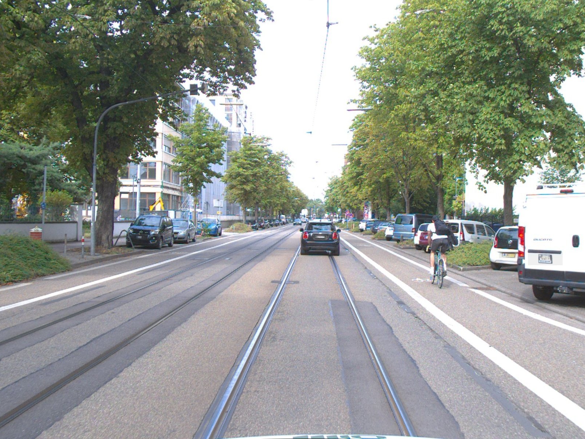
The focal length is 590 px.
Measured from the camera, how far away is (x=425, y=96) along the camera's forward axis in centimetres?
2441

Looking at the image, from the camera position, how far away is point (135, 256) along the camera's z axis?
2394cm

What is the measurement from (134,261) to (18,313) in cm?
1239

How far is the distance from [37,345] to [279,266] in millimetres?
11983

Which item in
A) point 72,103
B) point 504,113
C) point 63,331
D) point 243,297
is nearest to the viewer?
point 63,331

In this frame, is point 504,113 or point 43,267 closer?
point 43,267

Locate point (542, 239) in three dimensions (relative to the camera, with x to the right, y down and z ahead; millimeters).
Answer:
(4797, 364, 11223)

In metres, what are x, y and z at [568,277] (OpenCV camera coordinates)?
(5.35, 1.07, 11.31)

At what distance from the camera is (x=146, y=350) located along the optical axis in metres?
6.82

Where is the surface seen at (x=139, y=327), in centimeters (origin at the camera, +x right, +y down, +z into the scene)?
(-212, 142, 824)

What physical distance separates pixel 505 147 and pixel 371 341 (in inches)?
563

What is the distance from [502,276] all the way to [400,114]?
1870cm

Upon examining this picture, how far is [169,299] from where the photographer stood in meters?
11.0

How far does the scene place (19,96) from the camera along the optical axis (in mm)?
25670

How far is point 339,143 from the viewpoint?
60852 mm

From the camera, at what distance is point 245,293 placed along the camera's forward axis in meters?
12.0

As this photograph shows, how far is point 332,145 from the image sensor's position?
2398 inches

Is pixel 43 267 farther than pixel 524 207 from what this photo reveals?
Yes

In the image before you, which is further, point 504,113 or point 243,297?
point 504,113

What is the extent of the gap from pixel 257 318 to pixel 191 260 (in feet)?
40.8

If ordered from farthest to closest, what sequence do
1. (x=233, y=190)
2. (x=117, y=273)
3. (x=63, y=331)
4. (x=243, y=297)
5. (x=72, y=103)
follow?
(x=233, y=190) → (x=72, y=103) → (x=117, y=273) → (x=243, y=297) → (x=63, y=331)

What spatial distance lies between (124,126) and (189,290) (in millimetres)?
13437

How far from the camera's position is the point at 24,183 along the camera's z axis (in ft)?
157
